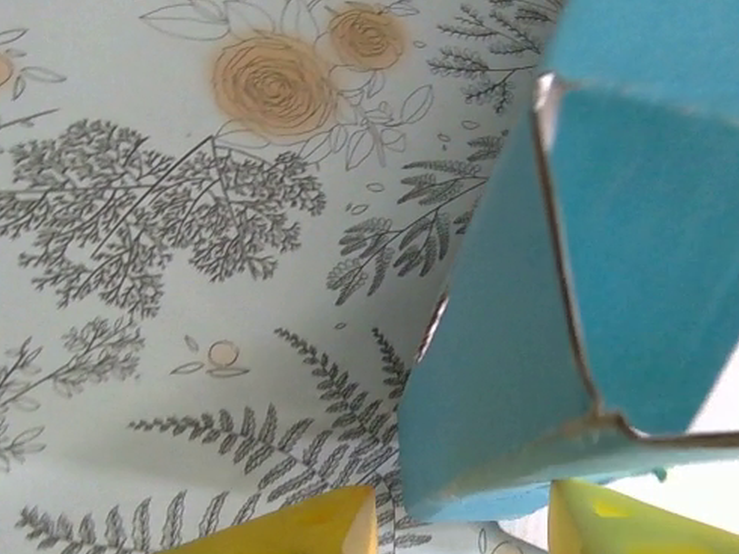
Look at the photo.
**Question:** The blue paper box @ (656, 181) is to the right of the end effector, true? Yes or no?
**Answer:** Yes

